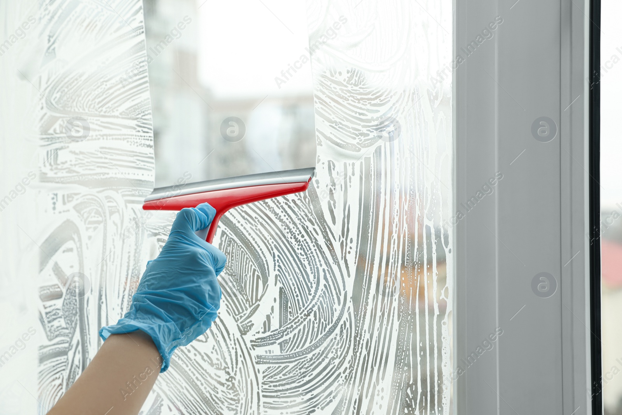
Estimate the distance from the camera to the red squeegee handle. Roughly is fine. Roughly 57 centimeters.
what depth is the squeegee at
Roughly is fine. Roughly 57 centimeters.
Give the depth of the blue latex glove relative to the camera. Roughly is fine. Roughly 55 centimeters.
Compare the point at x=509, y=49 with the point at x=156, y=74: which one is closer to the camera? The point at x=509, y=49.
